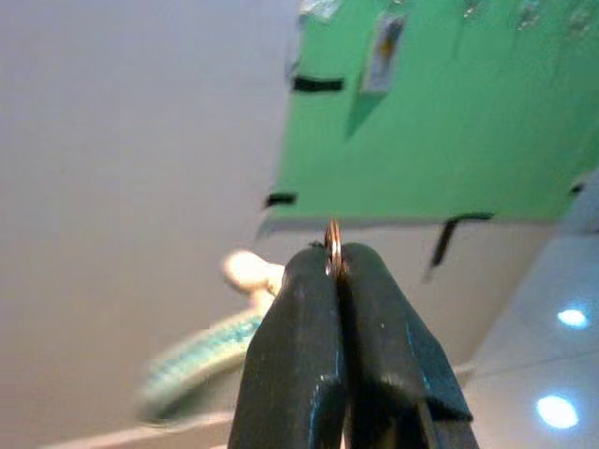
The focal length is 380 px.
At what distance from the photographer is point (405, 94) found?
1.632 feet

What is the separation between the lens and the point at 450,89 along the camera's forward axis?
1.688ft

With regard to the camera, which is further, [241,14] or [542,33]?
[542,33]

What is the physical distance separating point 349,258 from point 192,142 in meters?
0.414

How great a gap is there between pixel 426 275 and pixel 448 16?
0.468m

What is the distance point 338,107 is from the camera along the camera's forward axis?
1.574 ft

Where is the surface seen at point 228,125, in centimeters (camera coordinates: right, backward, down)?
(-8.9, -45.6, -12.0)

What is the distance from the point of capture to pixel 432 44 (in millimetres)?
469

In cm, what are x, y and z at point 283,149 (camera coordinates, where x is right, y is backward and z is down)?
(-2.6, -49.3, -9.9)

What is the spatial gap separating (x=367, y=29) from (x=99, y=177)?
1.163 ft

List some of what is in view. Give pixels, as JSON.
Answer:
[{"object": "teal strap", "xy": [196, 366]}, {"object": "white fluffy fob", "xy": [247, 270]}]

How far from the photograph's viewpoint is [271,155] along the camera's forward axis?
1.620ft

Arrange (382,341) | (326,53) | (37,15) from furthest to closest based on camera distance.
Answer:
(326,53) → (37,15) → (382,341)

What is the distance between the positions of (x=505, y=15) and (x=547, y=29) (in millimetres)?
77

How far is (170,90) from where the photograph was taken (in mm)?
416

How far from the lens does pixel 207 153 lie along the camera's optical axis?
1.539ft

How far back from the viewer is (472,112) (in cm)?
54.9

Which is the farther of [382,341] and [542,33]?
[542,33]
